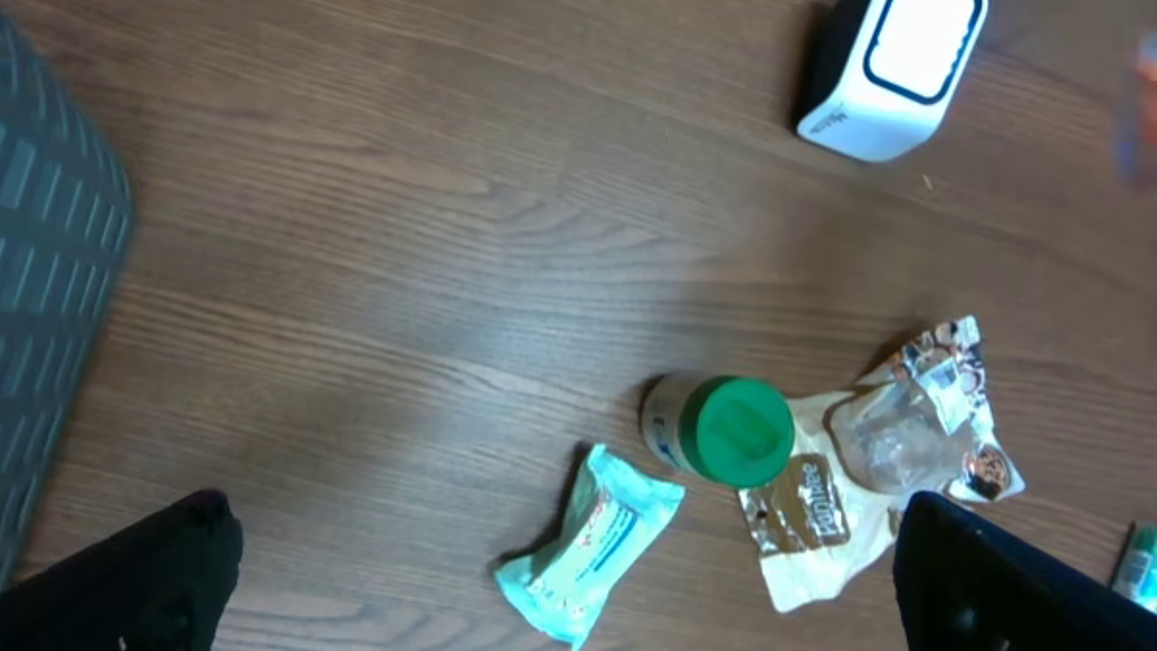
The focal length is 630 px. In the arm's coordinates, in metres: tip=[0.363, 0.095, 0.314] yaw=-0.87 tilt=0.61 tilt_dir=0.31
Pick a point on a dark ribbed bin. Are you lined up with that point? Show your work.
Dark ribbed bin: pixel (25, 172)
Where the gripper would land if it went straight down: (414, 406)
Offset right in the image: about -0.159 m
Offset up in the image: about 0.098 m
Image right, in the arm's axes = (cos(yaw), sin(yaw)) = (cos(-0.87), sin(-0.87)) = (0.645, -0.764)
Image up, in the arm's axes = (-sin(yaw), cos(yaw)) = (0.764, 0.645)
Move = offset right * image right + offset up * image up = -0.159 * (0.645, -0.764) + 0.098 * (0.764, 0.645) = (-0.028, 0.185) m
Target = tip + move = (0.363, 0.095) + (-0.028, 0.185) = (0.335, 0.280) m
Distance to move = sqrt((-0.028)^2 + 0.185^2) = 0.187 m
Lined up (within 0.02 m)? 0.187 >= 0.02, so no
